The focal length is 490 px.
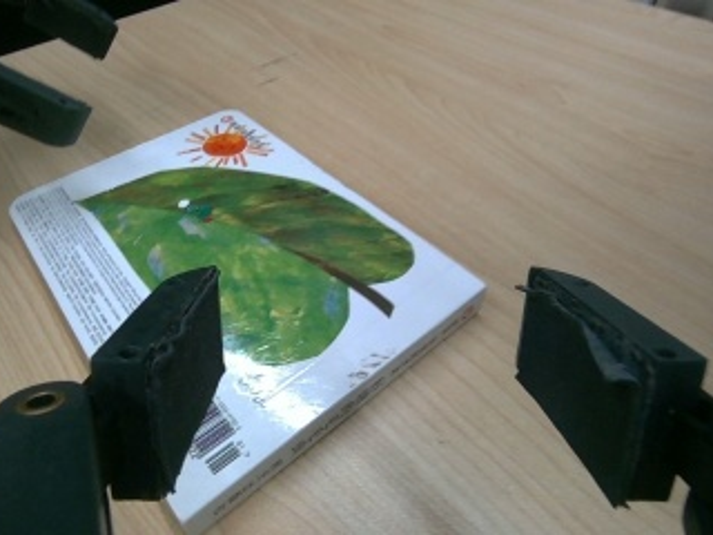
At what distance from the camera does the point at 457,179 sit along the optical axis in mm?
251

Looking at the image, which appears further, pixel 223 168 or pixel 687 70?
pixel 687 70

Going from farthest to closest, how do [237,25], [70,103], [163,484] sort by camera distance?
[237,25] > [70,103] > [163,484]

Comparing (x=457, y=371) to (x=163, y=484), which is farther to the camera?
(x=457, y=371)

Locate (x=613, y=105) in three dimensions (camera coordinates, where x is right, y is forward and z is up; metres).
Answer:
(0.156, 0.301, 0.098)

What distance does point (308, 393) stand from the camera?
15.3 centimetres

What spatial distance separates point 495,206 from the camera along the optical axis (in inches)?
9.36

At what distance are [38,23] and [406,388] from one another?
25.9cm

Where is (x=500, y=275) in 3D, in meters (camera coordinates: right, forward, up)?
(0.061, 0.208, -0.003)

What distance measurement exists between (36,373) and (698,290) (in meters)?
0.26

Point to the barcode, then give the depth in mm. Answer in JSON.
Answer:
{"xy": [215, 431], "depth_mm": 145}

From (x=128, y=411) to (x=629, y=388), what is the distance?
2.81 inches

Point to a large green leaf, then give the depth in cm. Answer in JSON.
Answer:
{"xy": [250, 253], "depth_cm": 19.4}

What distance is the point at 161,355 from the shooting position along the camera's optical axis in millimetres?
68

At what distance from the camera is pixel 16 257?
20.8 cm

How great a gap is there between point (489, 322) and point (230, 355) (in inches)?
3.91

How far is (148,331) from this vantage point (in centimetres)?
7.0

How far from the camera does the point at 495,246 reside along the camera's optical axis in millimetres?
220

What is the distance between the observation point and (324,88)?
1.019 ft
